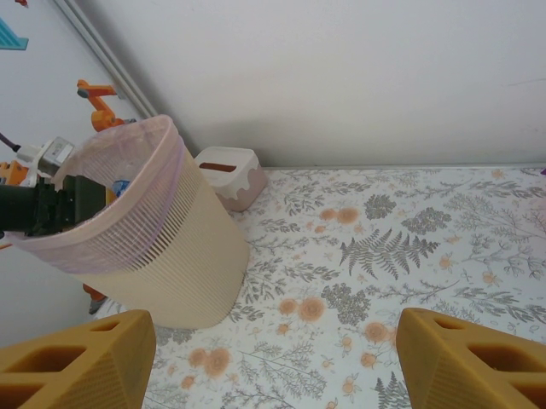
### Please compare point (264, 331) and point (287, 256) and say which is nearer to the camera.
Point (264, 331).

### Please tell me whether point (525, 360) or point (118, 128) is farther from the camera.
Point (118, 128).

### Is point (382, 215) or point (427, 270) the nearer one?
Point (427, 270).

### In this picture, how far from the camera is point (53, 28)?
Approximately 714 millimetres.

